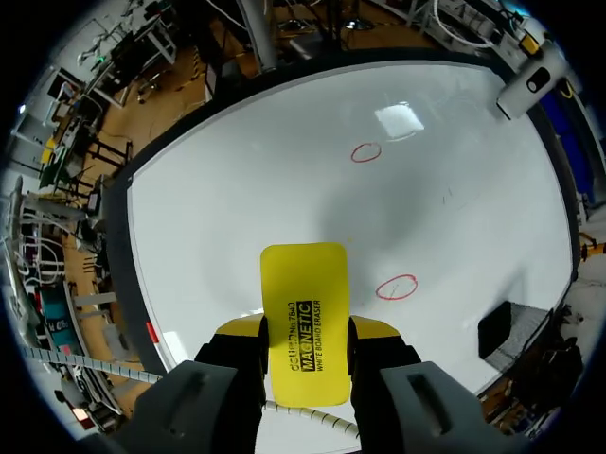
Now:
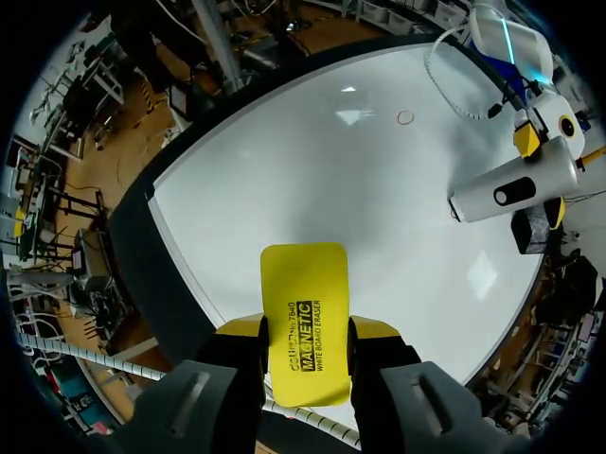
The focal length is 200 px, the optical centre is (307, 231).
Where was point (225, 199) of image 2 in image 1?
[166, 208]
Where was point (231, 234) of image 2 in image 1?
[163, 238]
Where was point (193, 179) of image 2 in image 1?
[154, 182]
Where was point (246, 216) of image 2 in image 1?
[174, 228]
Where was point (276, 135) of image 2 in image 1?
[215, 157]
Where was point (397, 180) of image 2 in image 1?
[311, 233]
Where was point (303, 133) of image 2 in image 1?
[236, 159]
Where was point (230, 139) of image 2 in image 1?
[184, 152]
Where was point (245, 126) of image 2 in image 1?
[198, 141]
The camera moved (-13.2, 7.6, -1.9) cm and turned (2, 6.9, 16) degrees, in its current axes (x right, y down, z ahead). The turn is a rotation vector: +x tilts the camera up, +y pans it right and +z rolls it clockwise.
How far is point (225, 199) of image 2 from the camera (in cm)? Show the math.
Same point in image 1: (166, 208)
Lens distortion: too large to triangulate
Depth by eye ≈ 23.0 cm
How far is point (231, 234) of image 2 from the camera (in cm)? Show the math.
Same point in image 1: (163, 238)
Lens distortion: too large to triangulate
Depth by eye ≈ 22.4 cm
